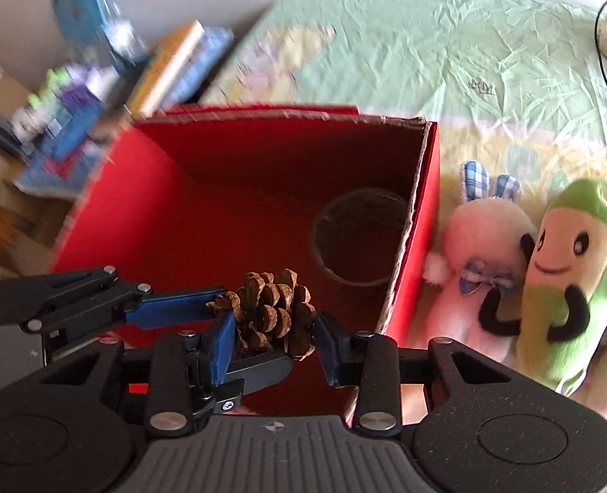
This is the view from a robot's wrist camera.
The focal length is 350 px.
### is point (544, 43) behind point (298, 110) depth-wise
A: Yes B: No
A

### What is the direct line distance between point (326, 19) and point (546, 13)?
A: 690 mm B: 163 mm C: 335 mm
C

### Between point (320, 158) and point (326, 19), what's closest to the camera?
A: point (320, 158) B: point (326, 19)
A

### Could you estimate how far point (546, 13) is from the camera?
A: 325 mm B: 720 mm C: 484 mm
A

### What's the depth of point (128, 304) in this frame?
A: 380 mm B: 184 mm
B

### What's the distance from my viewpoint to point (535, 233)?
A: 194 mm B: 90 mm
A

